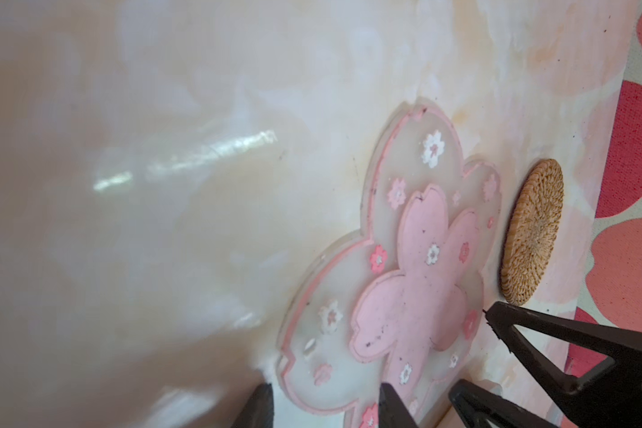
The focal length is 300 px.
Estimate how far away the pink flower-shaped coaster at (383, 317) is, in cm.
12.9
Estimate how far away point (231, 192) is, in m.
0.075
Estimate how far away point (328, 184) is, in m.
0.095
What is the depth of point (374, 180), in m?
0.107
